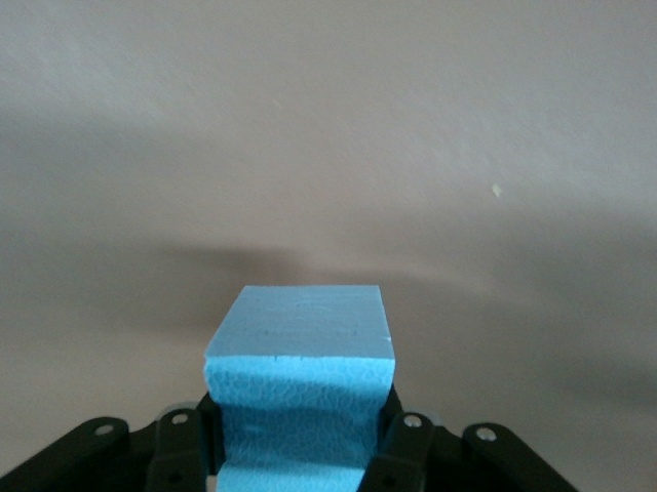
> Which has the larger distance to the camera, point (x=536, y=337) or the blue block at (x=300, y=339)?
point (x=536, y=337)
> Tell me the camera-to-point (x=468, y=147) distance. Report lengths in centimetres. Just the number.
24.8
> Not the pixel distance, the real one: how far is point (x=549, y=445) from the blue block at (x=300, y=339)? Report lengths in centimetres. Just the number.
27.0
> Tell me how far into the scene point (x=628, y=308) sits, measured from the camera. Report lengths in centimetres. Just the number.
28.1
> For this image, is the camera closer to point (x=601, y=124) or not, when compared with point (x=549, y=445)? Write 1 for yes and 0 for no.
1
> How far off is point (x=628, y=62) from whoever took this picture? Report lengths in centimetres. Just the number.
24.4
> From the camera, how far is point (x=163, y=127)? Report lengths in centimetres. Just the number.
23.2
